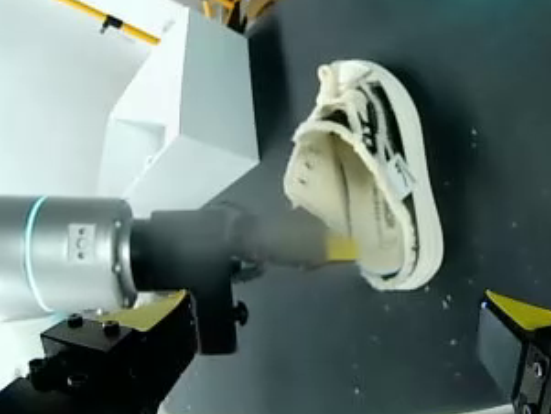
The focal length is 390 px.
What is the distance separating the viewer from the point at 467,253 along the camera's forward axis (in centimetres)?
31.3

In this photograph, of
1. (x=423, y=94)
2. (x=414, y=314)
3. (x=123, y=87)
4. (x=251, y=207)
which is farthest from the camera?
(x=123, y=87)

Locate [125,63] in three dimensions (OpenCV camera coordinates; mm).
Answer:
(-837, -741, 1881)

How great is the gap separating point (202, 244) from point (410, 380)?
0.232 meters

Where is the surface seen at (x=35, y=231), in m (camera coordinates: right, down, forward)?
(-0.190, 0.024, 0.262)

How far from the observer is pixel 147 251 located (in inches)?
11.26

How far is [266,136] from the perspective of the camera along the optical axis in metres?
0.582

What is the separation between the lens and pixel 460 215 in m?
0.326

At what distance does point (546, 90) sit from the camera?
0.274m

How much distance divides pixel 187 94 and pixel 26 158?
1.364 meters

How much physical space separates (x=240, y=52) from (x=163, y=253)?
49.5cm

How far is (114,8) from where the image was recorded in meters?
1.893

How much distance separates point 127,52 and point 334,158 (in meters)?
1.936

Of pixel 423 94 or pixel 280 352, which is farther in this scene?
pixel 280 352

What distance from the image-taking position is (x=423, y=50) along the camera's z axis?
0.389m

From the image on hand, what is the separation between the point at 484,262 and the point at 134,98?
0.759 metres

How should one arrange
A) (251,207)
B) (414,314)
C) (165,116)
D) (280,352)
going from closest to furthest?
(414,314) < (280,352) < (251,207) < (165,116)

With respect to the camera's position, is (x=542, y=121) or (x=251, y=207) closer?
(x=542, y=121)

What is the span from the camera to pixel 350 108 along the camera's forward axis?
33.5cm

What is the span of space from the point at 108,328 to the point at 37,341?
1560mm

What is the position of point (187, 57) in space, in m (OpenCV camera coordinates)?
(-0.143, -0.226, 0.561)

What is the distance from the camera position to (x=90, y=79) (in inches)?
68.52

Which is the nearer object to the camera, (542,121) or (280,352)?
(542,121)
